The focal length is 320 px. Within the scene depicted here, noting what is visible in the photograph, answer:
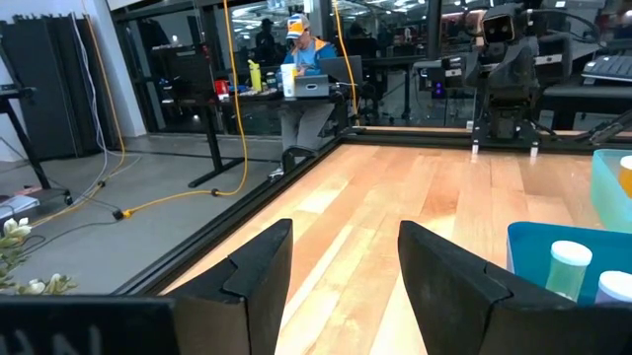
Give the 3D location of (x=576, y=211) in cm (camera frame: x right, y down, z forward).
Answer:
(34.8, 4.2, 42.7)

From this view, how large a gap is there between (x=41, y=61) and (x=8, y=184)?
4.602 ft

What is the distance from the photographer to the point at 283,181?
23.33 inches

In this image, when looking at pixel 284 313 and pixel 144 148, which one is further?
pixel 144 148

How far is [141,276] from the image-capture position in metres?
0.350

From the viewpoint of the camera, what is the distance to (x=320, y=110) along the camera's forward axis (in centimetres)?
255.2

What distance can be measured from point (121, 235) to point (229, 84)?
1.364 meters

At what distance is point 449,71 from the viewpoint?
56.7cm

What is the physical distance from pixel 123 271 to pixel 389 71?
2710 mm

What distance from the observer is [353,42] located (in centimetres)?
302.3

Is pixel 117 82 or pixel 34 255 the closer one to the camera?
pixel 34 255

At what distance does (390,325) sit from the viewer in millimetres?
283

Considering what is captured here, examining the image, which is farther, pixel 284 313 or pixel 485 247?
pixel 485 247

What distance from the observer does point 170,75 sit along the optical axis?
2496mm

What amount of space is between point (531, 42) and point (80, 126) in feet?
15.396

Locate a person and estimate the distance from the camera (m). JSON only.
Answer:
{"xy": [307, 73], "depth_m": 2.321}

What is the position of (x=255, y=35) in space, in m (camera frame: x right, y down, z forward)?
(-0.630, -1.443, 3.149)

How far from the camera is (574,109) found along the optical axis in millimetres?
932
